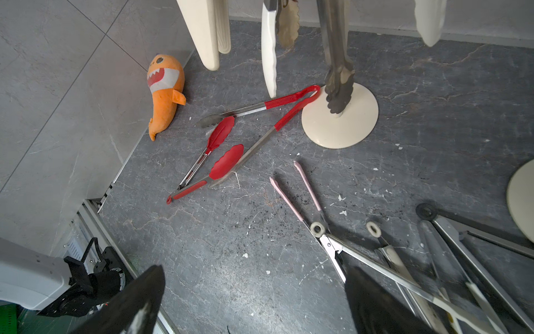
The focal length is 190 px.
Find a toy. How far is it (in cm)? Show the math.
Position in the image: (165, 78)
Endpoints: (152, 97), (184, 96)
Size in pixels = √((184 - 152)² + (97 - 96)²) = 32 px
Real size ≈ 8.4 cm
Distance = focal length · real size / size in pixels = 190 · 8.4 / 32 = 49.9 cm
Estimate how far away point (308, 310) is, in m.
0.303
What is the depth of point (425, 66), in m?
0.340
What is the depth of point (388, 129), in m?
0.334
